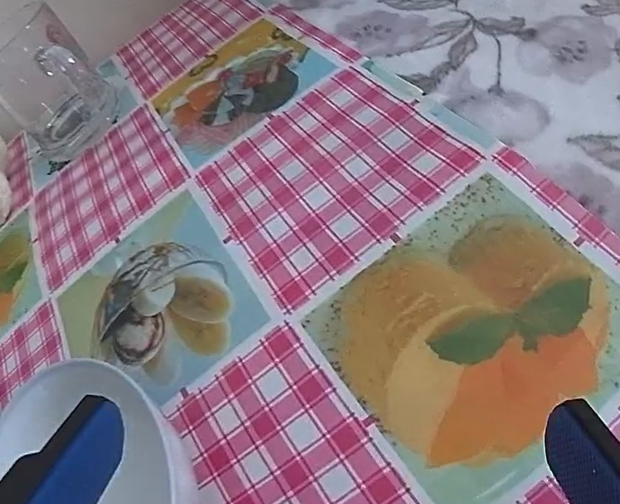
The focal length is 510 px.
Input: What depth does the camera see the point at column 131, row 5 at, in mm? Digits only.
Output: 473
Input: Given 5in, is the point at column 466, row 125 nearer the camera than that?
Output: no
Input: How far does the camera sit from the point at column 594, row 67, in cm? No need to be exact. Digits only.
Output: 25
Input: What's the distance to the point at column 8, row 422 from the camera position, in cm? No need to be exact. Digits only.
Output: 19
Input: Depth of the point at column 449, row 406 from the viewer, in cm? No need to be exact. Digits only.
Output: 19
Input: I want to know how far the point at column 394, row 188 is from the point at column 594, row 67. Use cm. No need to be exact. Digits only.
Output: 14
